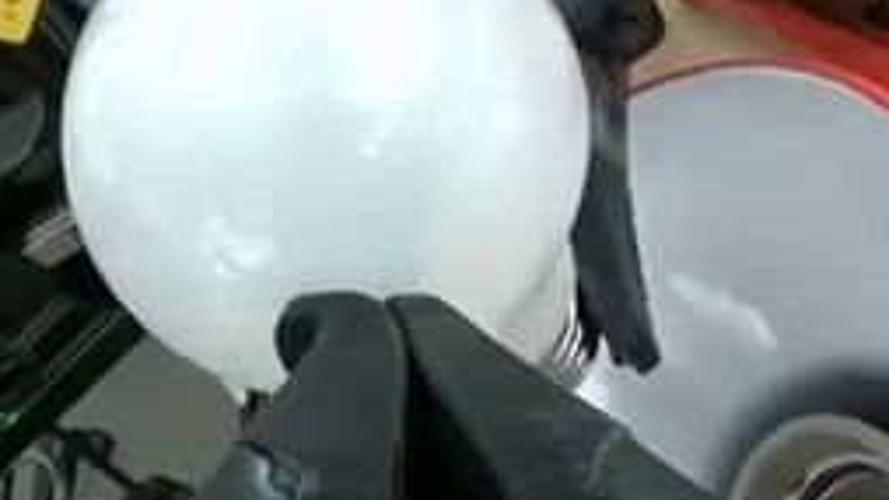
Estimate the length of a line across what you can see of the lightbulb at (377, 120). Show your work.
Real size ≈ 6.2 cm
Endpoints: (65, 155), (587, 97)
Apparent size = √((587 − 65)² + (155 − 97)²) = 525 px
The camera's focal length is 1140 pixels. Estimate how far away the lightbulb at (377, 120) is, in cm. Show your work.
Distance from the camera = focal length × real size / apparent size = 1140 × 6.2 / 525 = 13.5 cm
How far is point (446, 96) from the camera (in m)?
0.124
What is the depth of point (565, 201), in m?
0.133
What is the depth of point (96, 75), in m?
0.133
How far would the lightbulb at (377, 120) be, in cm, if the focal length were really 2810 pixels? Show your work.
Distance from the camera = focal length × real size / apparent size = 2810 × 6.2 / 525 = 33.2 cm
